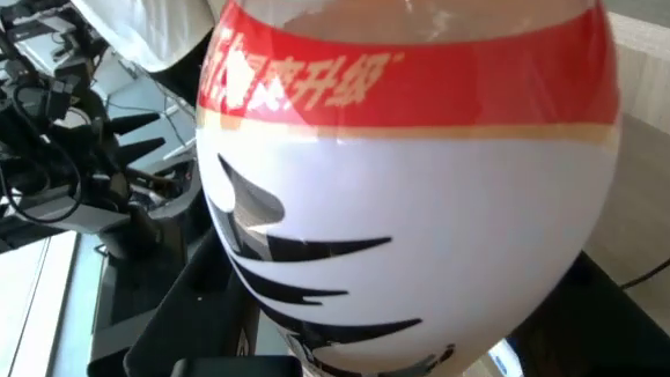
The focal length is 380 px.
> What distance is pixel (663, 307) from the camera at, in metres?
about 0.426 metres
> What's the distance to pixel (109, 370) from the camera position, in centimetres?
about 53.5 centimetres
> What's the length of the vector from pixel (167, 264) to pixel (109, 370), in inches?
about 7.6 inches
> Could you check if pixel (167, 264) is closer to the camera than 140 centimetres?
yes
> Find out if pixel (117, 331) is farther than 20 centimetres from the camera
yes
